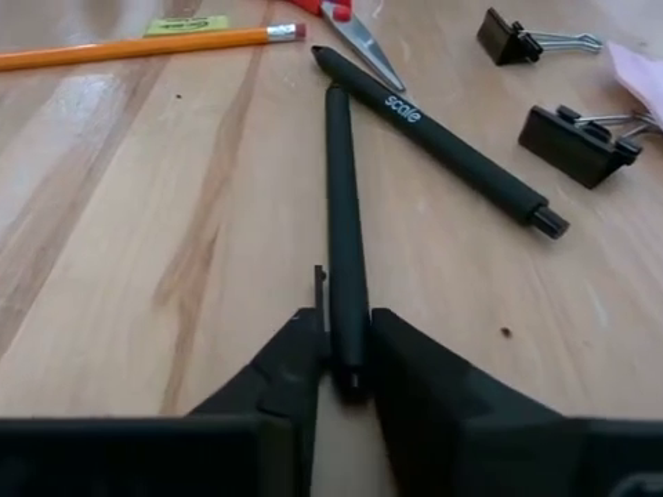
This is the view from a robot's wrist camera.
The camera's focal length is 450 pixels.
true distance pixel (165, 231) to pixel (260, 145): 2 inches
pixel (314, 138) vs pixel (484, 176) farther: Pixel (314, 138)
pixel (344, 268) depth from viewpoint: 4 inches
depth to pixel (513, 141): 6 inches
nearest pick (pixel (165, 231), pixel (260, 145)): Pixel (165, 231)
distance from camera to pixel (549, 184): 6 inches
